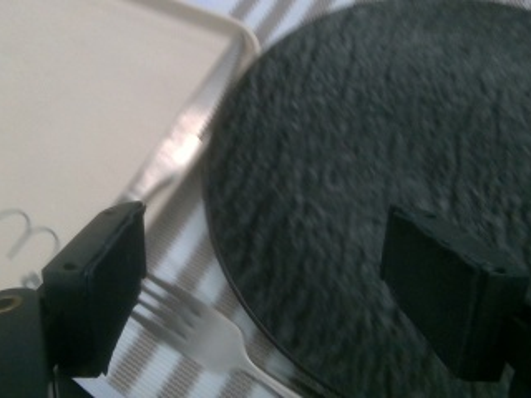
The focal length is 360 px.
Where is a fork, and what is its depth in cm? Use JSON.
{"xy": [193, 327], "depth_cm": 16.5}
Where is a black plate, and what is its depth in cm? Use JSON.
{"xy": [407, 106], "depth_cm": 18.5}
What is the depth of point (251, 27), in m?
0.23
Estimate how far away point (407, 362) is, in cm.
13.5
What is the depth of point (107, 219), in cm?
8.6
